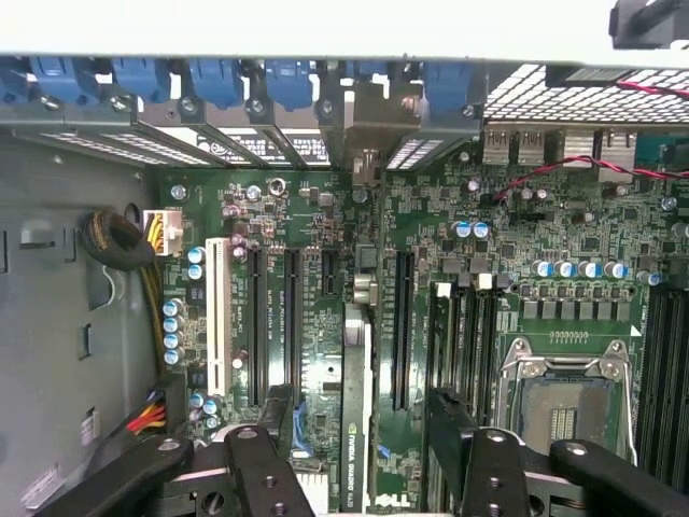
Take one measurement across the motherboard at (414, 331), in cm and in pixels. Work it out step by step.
True size ≈ 27.2 cm
Opposite edges: (166, 338), (648, 325)
Size in the image = √((648 − 166)² + (338 − 325)²) = 482 px
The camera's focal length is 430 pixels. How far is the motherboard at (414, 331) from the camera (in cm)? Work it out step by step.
Depth = focal length × true size ÷ size in the image = 430 × 27.2 ÷ 482 = 24.3 cm
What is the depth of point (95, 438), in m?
0.191
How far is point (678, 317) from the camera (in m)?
0.235
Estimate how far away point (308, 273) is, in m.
0.238
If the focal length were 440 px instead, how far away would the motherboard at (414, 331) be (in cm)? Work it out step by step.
Depth = focal length × true size ÷ size in the image = 440 × 27.2 ÷ 482 = 24.8 cm
